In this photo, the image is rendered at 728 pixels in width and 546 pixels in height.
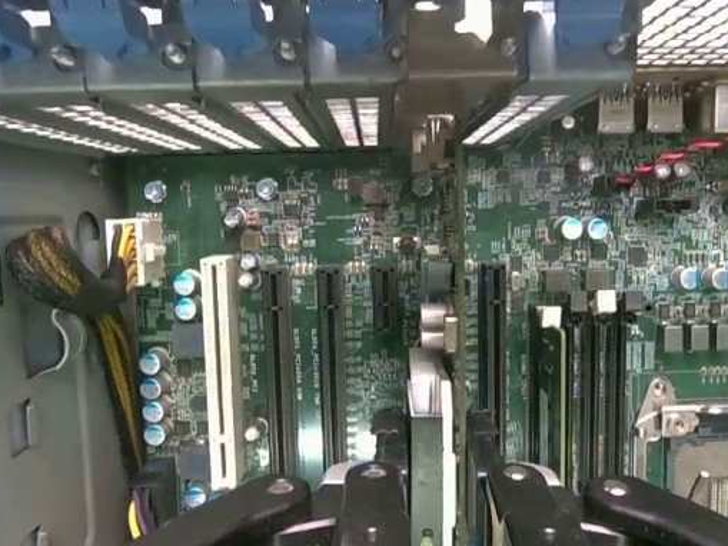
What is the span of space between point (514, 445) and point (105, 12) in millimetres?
197

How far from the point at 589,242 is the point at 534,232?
22mm

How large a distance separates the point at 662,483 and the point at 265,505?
0.190 m

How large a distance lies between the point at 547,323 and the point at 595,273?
1.28 inches

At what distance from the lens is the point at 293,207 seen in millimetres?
214

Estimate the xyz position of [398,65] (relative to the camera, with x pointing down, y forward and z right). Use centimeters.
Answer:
(-3.9, 10.4, 0.6)

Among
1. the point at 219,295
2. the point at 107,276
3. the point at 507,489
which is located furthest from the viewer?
the point at 219,295

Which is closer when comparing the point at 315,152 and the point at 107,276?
the point at 107,276

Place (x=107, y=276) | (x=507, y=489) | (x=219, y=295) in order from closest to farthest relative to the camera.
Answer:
(x=507, y=489)
(x=107, y=276)
(x=219, y=295)

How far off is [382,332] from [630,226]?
10.4cm

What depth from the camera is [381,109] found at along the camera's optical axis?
0.131 meters

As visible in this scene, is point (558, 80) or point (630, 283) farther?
point (630, 283)

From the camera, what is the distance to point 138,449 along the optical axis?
0.722 feet

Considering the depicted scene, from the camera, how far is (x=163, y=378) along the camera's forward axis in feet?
0.720

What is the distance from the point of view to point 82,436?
0.195m

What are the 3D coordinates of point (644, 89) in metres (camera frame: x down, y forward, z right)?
(-0.065, 0.192, 0.100)

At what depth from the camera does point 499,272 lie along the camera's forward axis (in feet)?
0.679

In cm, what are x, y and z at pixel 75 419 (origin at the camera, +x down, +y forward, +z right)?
(4.8, 19.2, -9.5)

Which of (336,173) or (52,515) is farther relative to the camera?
(336,173)

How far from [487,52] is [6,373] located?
14.9cm

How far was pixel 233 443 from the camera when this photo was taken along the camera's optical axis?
210 millimetres

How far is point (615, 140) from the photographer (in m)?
0.206

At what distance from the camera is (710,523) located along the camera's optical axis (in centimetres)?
8.6
